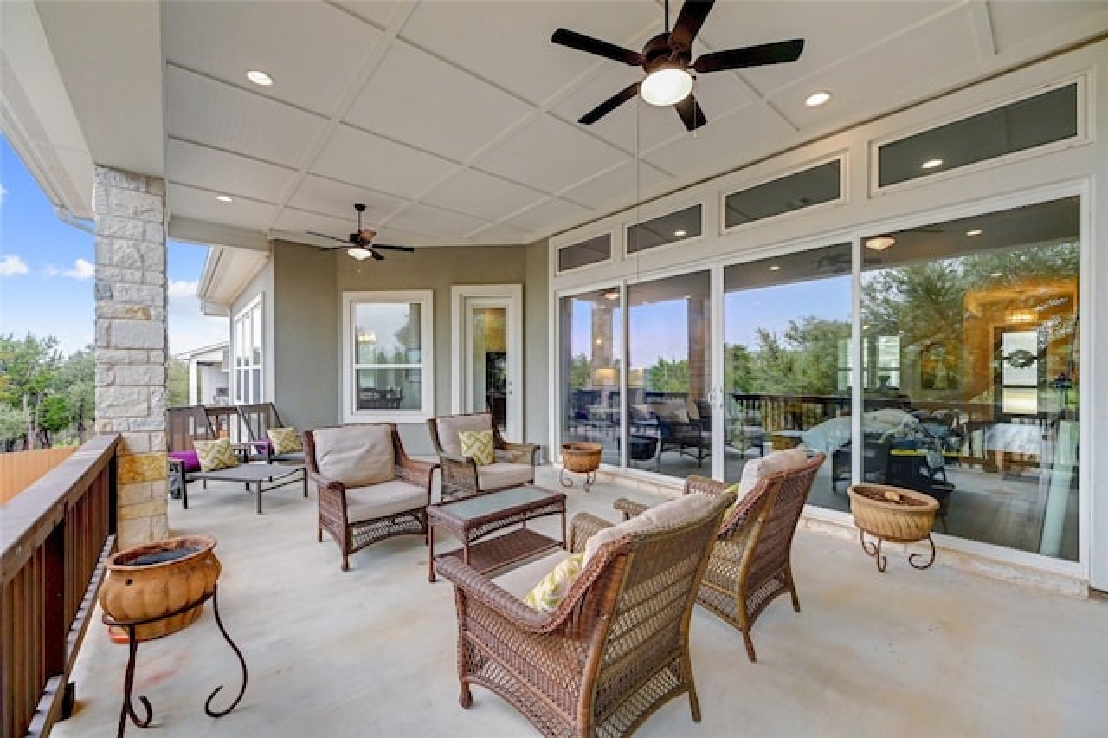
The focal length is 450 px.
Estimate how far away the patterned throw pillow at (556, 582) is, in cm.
151.5
